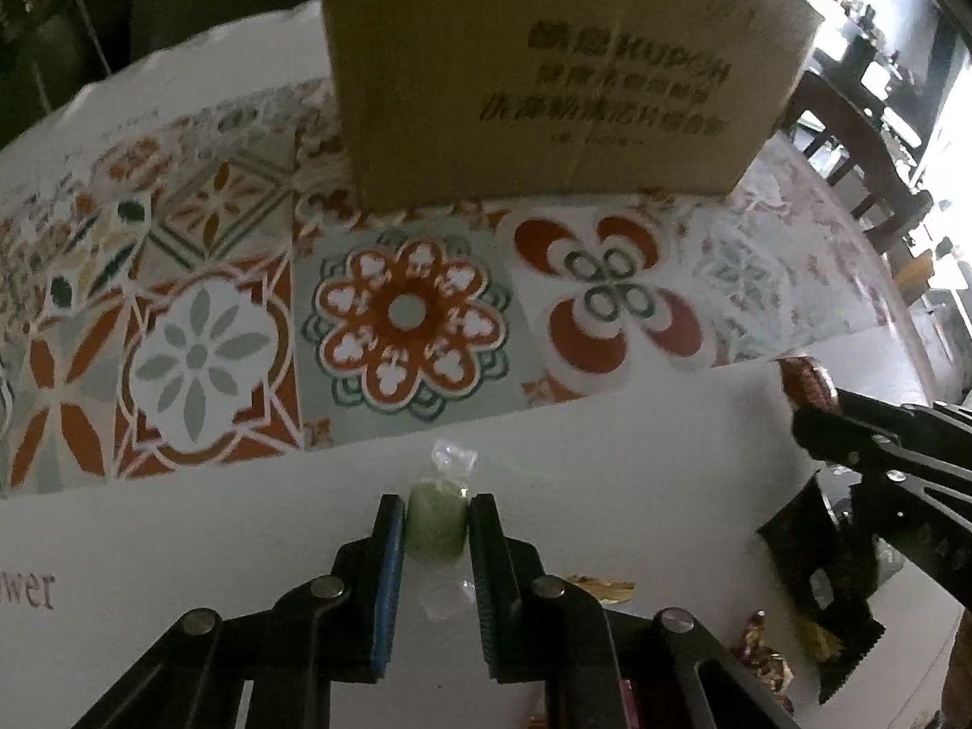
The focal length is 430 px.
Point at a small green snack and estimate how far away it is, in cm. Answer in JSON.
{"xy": [439, 505], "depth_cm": 12.2}
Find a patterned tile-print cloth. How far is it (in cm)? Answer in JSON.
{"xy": [200, 296], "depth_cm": 17.1}
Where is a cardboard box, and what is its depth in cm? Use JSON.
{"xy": [500, 61], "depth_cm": 11.7}
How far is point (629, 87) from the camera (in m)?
0.130
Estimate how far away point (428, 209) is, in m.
0.188
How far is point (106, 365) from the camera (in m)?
0.158
